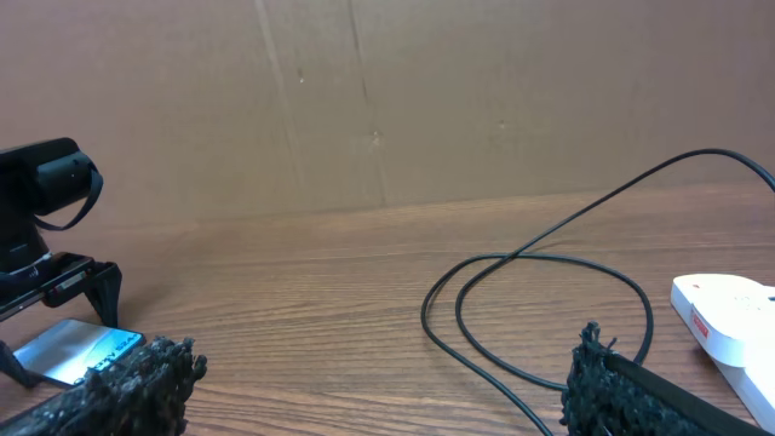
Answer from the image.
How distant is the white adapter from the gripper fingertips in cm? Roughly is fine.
The fingertips are 30 cm from the white adapter.

